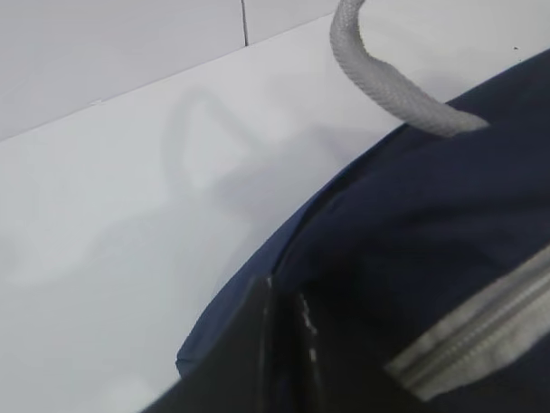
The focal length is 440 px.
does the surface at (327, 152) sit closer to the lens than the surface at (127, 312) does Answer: no
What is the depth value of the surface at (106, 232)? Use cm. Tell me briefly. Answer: Estimated at 33.9 cm.
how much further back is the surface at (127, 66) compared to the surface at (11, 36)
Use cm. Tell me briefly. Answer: Roughly 7.3 cm farther from the camera.
